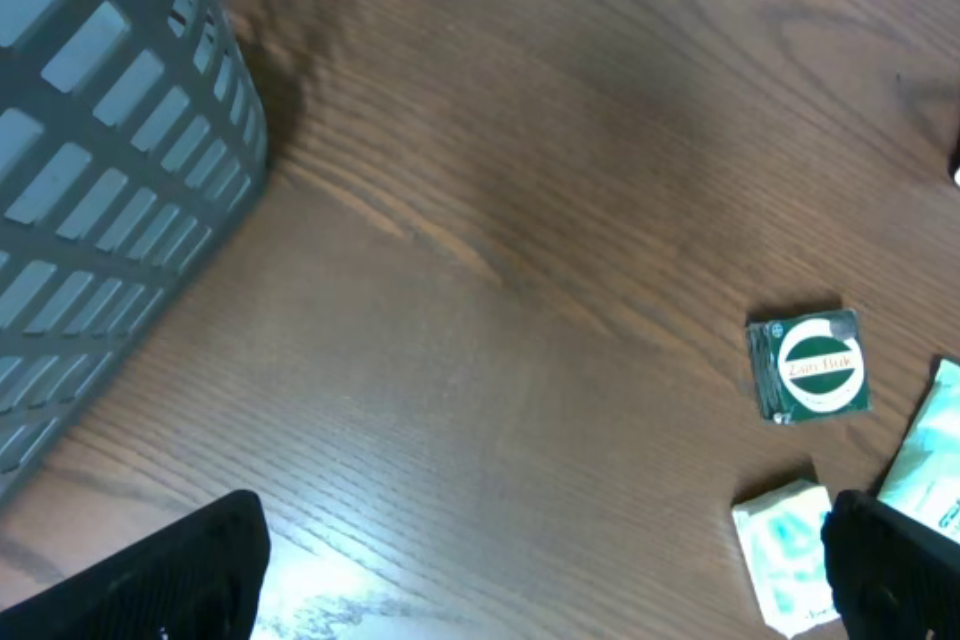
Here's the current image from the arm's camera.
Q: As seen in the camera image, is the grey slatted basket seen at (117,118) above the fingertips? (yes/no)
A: yes
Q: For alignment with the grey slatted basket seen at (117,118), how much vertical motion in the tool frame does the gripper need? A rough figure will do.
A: up by 49 mm
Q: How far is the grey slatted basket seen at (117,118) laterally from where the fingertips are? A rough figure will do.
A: left by 134 mm
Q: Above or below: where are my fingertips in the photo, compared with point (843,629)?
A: above
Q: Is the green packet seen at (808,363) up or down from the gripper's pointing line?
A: down
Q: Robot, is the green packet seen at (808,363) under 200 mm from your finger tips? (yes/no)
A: no
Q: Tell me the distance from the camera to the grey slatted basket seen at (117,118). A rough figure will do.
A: about 182 mm
